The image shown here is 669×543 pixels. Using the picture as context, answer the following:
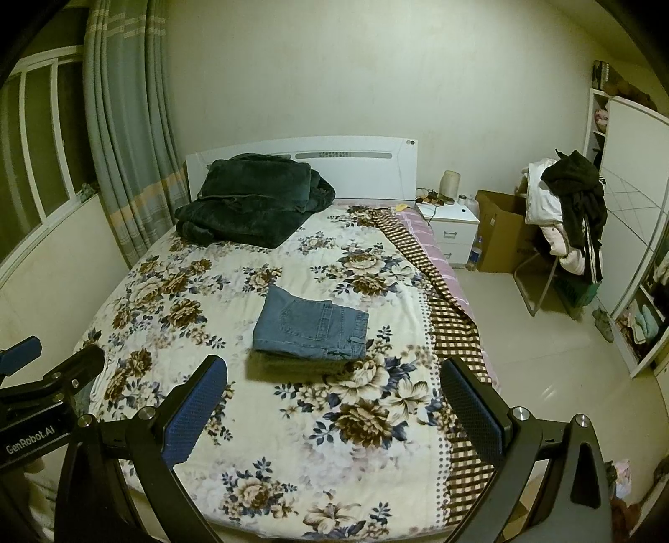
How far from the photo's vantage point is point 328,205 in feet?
5.436

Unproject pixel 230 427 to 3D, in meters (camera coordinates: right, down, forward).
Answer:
(-0.287, 0.405, 0.598)

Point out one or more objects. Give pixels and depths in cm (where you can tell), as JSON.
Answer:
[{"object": "cardboard box", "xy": [500, 232], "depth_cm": 159.2}, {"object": "nightstand", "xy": [454, 230], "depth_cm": 167.0}, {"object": "clothes-laden chair", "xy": [565, 217]}]

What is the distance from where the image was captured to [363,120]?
154.1 cm

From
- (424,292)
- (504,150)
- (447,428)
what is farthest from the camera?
(504,150)

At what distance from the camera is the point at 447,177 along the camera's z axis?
172.4 centimetres

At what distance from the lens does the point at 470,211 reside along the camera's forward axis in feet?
5.673

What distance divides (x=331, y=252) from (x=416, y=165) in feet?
3.429

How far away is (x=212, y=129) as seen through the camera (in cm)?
155.7

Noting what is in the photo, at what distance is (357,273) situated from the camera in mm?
1108

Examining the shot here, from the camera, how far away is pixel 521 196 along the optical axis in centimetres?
173.3

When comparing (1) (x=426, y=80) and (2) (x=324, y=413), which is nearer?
(2) (x=324, y=413)

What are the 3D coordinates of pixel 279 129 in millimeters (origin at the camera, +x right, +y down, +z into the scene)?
(-385, -1117, 1592)

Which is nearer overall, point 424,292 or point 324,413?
point 324,413

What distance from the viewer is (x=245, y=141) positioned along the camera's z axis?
164.2 cm

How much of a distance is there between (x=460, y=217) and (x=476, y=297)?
0.590 m

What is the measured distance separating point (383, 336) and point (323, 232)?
2.472ft

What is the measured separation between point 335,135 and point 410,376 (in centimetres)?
161.5
